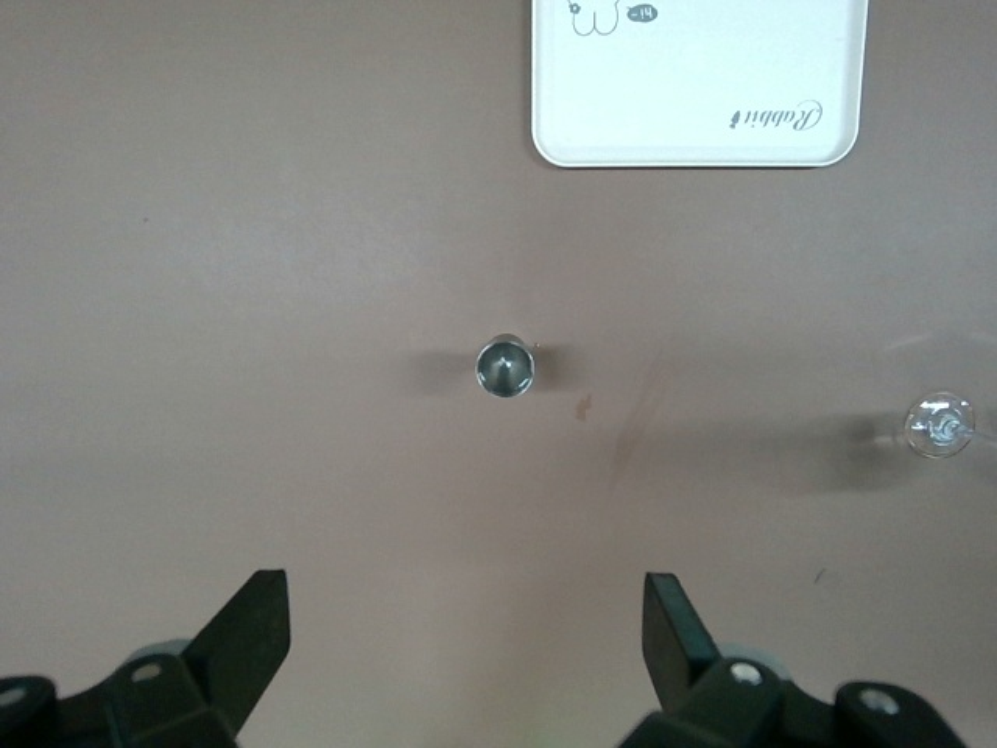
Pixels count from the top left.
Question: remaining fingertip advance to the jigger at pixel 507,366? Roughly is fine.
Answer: About 346 millimetres

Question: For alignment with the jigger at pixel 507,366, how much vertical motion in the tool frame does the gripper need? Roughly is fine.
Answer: 43 millimetres up

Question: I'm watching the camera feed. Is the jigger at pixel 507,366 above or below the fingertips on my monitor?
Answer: Above

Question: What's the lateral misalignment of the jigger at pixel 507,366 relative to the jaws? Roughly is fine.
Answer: 13 millimetres right

